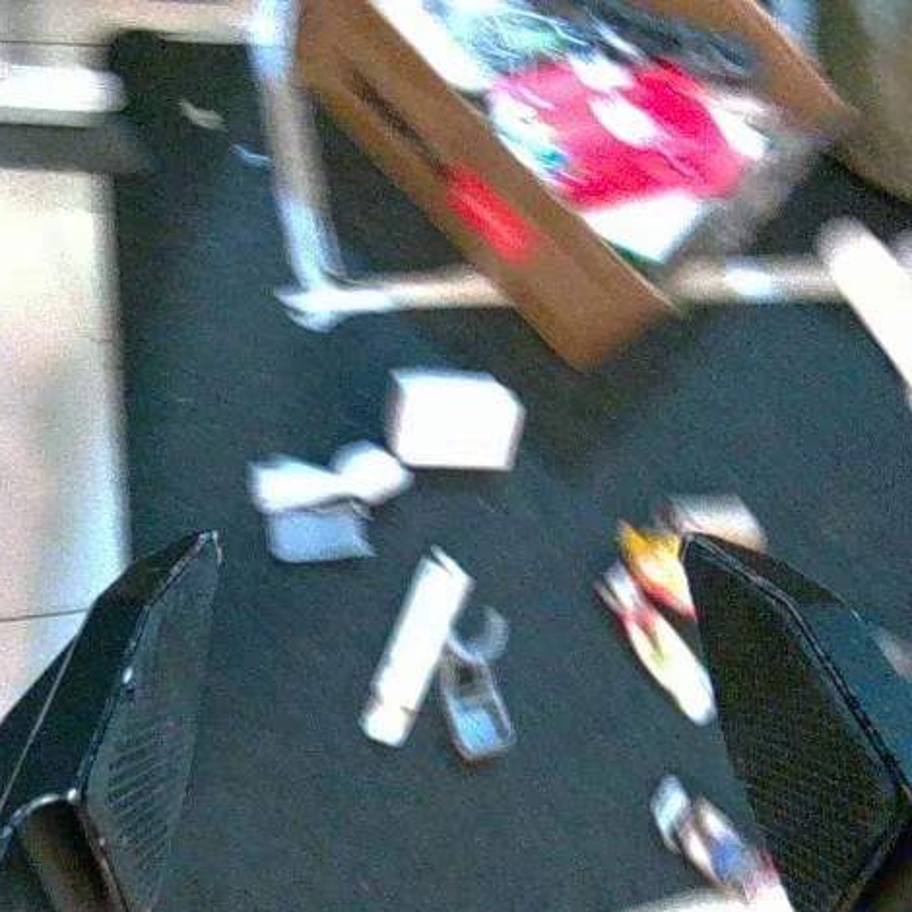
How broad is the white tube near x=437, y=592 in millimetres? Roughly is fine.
48 millimeters
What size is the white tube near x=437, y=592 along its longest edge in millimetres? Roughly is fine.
175 millimeters
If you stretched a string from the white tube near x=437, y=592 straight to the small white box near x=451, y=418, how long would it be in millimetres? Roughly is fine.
162 millimeters
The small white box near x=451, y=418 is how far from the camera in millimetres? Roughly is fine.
732 millimeters
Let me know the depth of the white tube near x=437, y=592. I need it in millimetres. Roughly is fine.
729 millimeters
